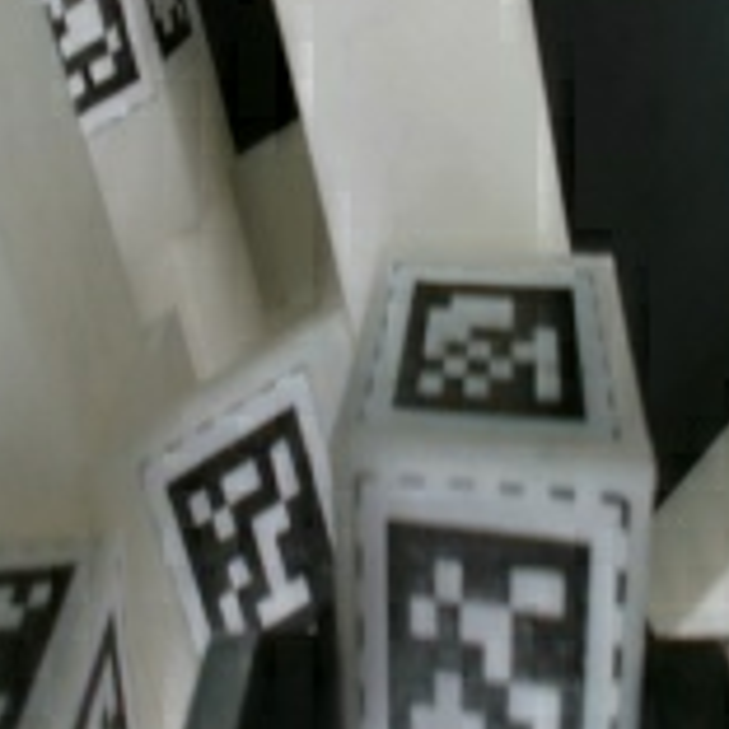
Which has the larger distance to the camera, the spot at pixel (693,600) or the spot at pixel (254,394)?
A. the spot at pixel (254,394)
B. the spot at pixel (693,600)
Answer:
B
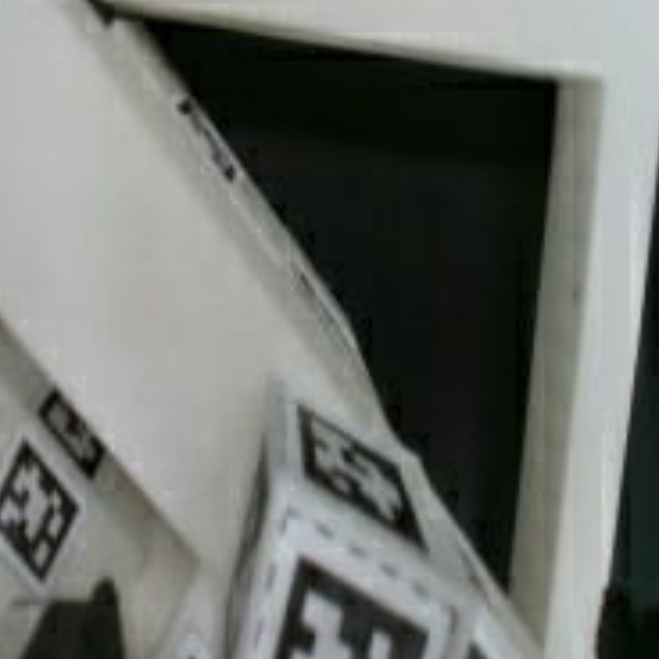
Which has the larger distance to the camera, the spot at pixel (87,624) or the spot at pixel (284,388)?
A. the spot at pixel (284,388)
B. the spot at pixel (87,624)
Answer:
A
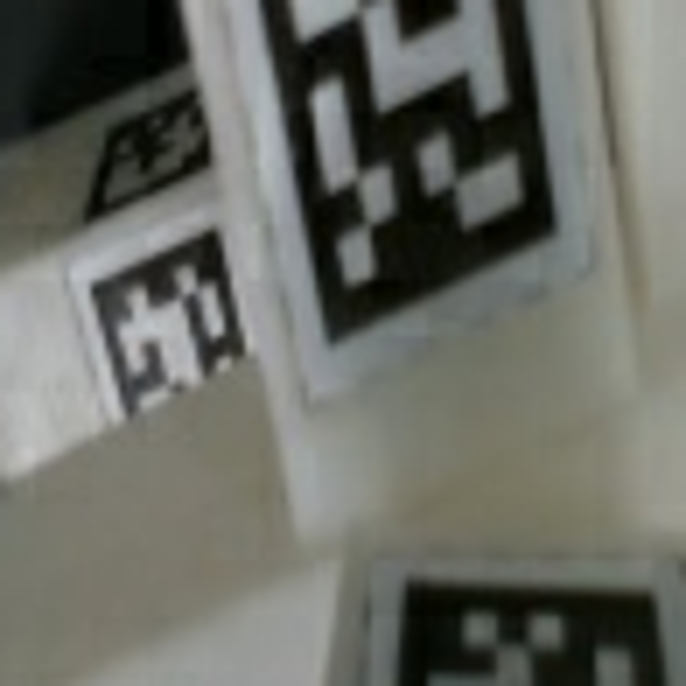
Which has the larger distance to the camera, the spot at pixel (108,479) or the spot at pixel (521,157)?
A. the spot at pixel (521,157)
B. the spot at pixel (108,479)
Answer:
B
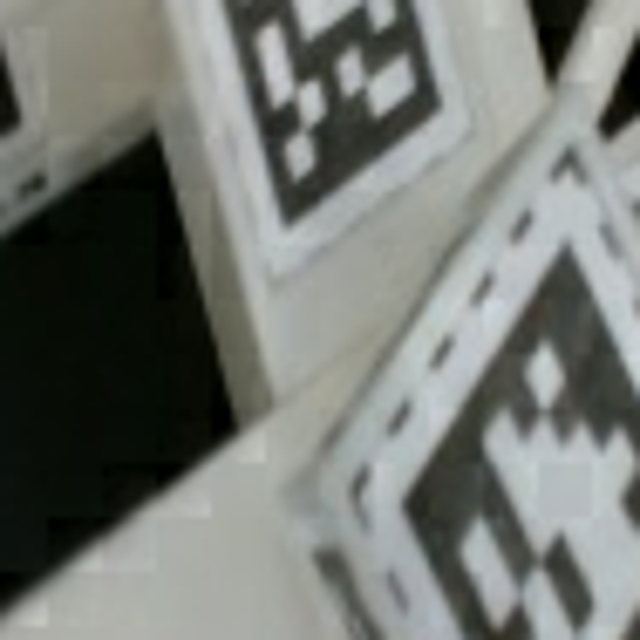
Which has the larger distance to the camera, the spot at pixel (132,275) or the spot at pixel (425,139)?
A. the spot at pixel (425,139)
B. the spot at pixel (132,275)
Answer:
B
